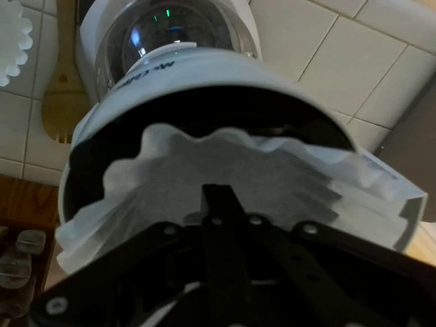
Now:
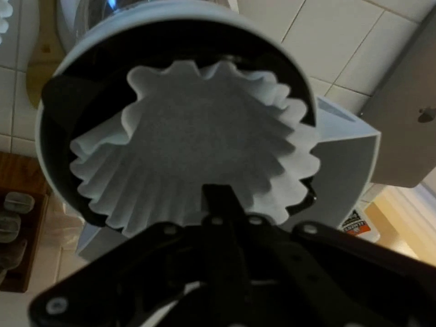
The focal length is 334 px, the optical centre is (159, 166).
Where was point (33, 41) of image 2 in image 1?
[50, 71]
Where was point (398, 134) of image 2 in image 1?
[420, 169]
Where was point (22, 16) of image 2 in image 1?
[40, 46]
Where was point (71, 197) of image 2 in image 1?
moved
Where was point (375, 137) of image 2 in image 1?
[420, 199]
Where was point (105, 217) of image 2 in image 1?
hidden
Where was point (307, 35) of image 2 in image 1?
[328, 69]
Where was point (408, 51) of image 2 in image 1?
[432, 86]
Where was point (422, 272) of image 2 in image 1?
on the gripper
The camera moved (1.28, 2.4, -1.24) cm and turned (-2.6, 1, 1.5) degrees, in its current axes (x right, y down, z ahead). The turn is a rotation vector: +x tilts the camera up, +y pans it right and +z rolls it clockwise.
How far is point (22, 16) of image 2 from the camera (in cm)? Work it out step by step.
Same point in image 1: (40, 46)
Lens distortion: small
Without the rotation = (40, 46) rotated by (2.6, -1, -1.5) degrees = (28, 31)
Disparity in y = 31 - 16 = 15 px
Pixels from centre = 31 - 166 = -135 px
Depth = (focal length * move down - pixels from centre * move ahead) / disparity = (334 * 2.4 - (-135) * (-1.24)) / 15 = (801.6 - 167.4) / 15 = 634.2 / 15 = 42.3 cm
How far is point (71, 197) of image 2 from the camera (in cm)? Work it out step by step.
Same point in image 1: it moved, so can't triangulate
Depth by eye ~ 20.0 cm
